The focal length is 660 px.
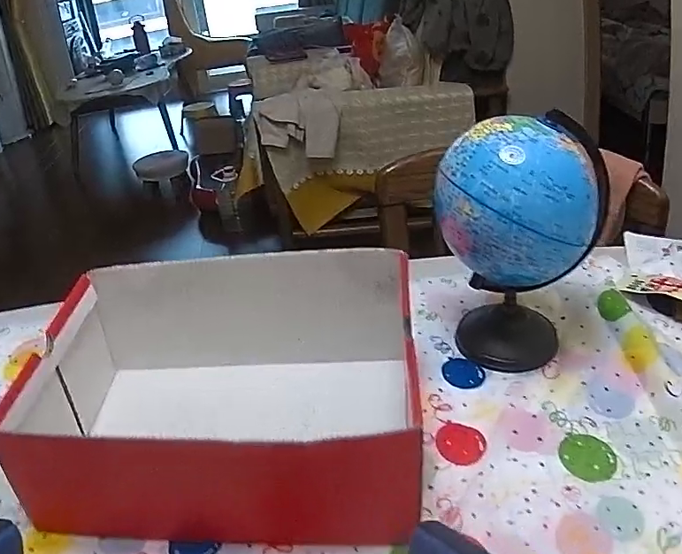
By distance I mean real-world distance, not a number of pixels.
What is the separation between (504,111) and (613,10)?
9.514 feet

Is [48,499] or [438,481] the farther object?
[438,481]

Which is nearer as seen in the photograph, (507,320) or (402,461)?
(402,461)

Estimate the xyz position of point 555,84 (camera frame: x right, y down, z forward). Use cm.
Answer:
(75.3, -67.3, 214.0)

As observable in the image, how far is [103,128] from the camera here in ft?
13.816

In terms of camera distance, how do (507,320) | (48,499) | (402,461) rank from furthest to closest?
(507,320), (48,499), (402,461)

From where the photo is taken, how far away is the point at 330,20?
2.952 m

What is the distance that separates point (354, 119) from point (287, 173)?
0.282 m

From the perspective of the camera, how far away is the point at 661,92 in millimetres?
3076

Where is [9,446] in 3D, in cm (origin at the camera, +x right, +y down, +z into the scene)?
(-20.9, 10.5, 37.0)

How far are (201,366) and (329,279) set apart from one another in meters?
0.148

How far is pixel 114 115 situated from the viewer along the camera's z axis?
4343 mm

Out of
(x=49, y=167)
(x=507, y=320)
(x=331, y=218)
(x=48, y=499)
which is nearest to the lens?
(x=48, y=499)

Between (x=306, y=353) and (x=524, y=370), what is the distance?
19.3cm

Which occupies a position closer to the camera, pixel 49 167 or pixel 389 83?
pixel 389 83

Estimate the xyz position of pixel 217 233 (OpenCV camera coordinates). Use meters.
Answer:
(-0.497, -0.181, 2.647)

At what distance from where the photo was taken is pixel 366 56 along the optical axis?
2.346m

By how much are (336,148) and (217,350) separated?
1563 mm

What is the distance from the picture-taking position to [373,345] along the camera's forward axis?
1.876 feet

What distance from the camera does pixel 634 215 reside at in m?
0.876

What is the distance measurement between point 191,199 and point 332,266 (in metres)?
2.569

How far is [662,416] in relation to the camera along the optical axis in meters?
0.486

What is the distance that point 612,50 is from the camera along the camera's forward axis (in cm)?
341.0
